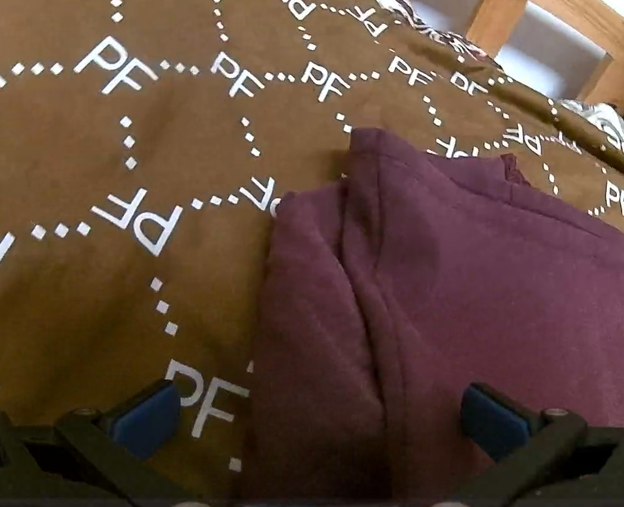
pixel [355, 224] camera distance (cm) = 21
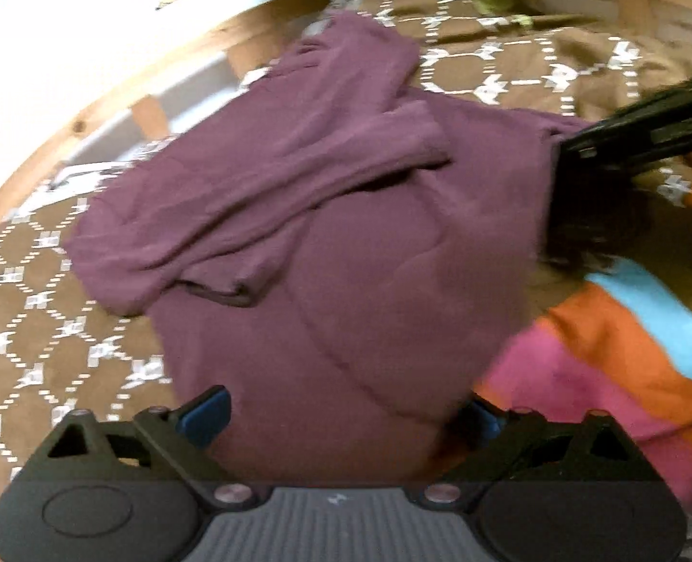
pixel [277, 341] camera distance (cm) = 21
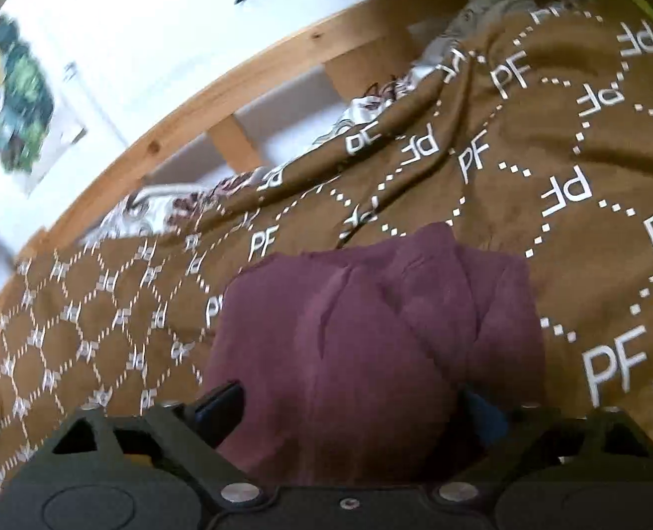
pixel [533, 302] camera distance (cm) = 17
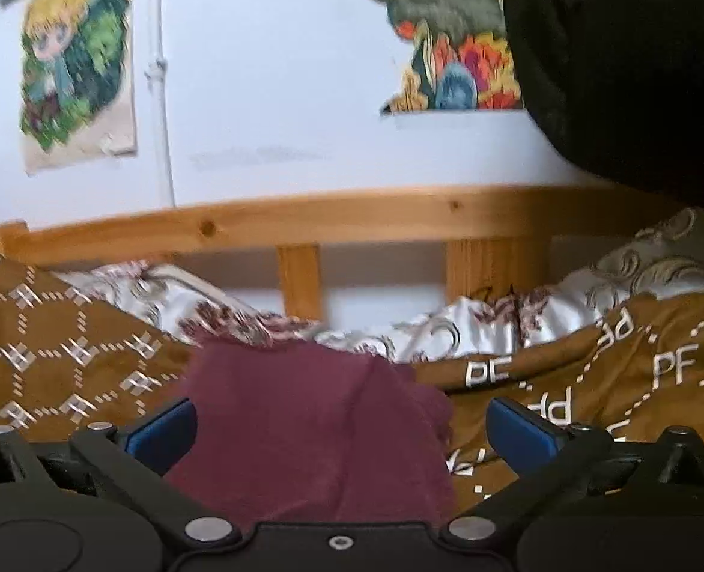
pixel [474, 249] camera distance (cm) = 47
